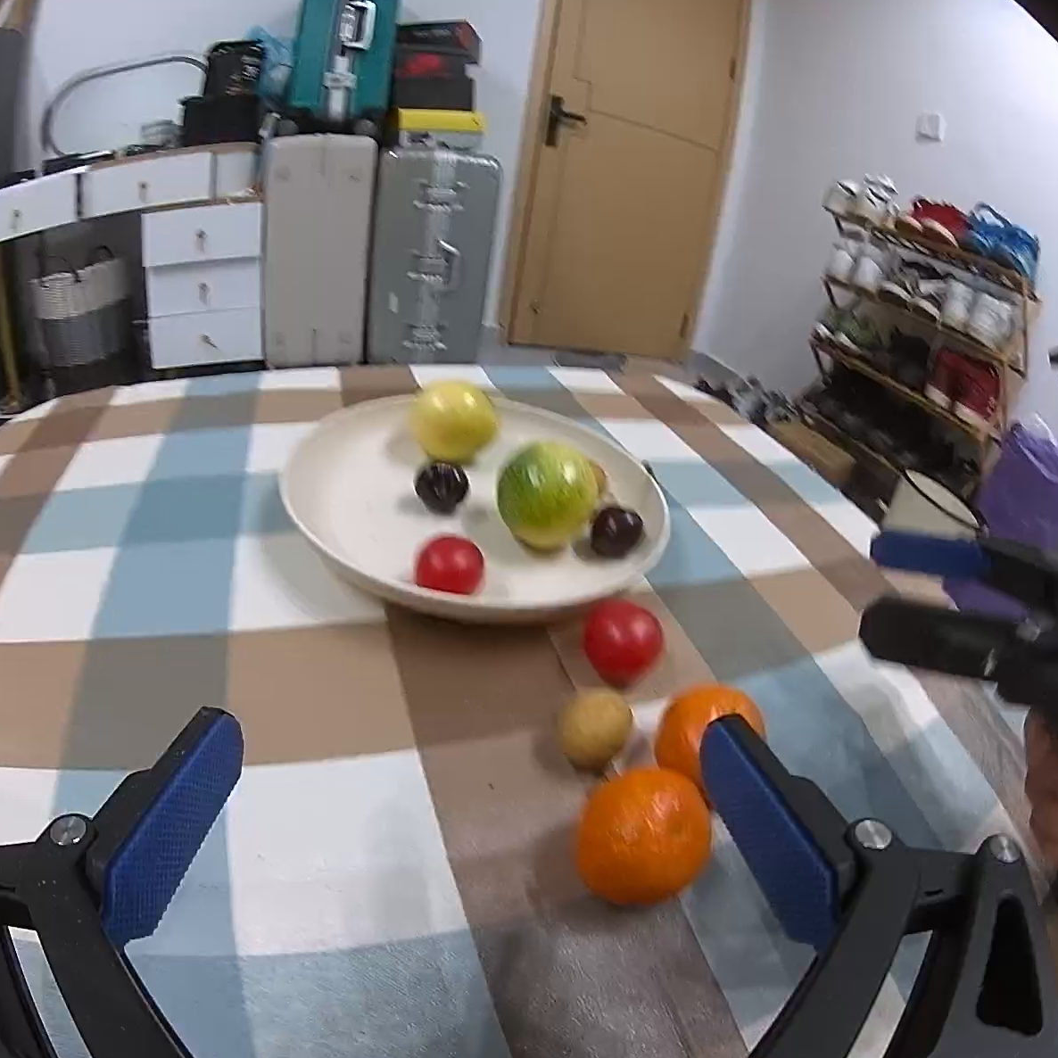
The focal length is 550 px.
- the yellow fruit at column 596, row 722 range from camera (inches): 7
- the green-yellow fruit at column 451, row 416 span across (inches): 2
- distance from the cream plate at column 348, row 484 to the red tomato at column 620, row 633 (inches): 7
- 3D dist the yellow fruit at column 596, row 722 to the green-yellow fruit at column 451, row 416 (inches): 8
